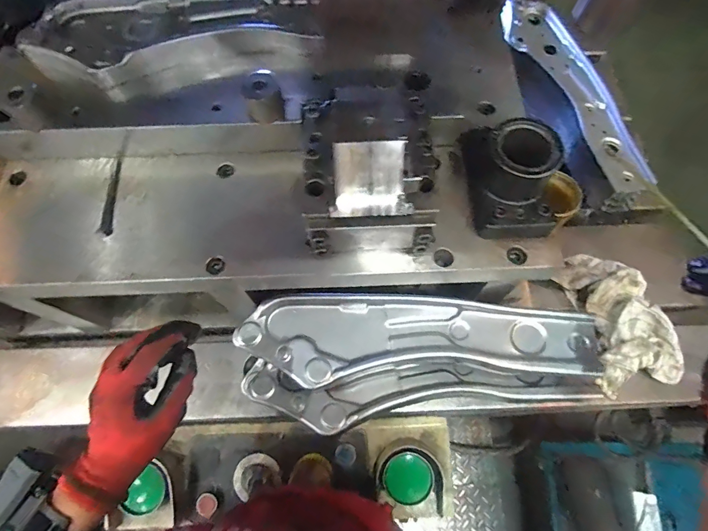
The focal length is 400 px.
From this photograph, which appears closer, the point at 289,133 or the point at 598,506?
the point at 289,133

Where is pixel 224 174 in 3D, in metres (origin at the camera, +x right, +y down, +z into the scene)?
(-0.150, -0.106, 0.460)

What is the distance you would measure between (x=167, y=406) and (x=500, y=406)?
440mm

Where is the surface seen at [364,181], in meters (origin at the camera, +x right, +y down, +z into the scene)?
(0.009, -0.077, 0.362)

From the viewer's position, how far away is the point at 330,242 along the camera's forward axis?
1.294ft

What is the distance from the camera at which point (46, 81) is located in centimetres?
43.0

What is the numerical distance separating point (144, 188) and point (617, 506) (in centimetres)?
151.7

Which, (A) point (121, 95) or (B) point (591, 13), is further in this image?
(A) point (121, 95)

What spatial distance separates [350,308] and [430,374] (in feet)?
0.433

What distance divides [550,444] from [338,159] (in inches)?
54.54

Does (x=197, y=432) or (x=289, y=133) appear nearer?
(x=289, y=133)

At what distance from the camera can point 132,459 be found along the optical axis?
33.2 cm

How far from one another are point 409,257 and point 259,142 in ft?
0.712

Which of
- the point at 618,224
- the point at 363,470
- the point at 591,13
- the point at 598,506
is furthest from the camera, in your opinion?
the point at 598,506

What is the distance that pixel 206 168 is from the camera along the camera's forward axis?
460 mm

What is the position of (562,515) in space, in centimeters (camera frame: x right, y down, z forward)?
(65.7, 79.0, 124.9)

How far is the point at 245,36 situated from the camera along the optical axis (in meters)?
0.435

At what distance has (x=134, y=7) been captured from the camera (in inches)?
17.94

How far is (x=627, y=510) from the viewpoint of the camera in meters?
1.183

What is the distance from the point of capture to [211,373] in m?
0.576

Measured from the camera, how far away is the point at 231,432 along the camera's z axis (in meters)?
0.574

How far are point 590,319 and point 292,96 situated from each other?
0.440 m

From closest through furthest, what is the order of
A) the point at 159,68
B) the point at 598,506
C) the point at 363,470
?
the point at 159,68 < the point at 363,470 < the point at 598,506
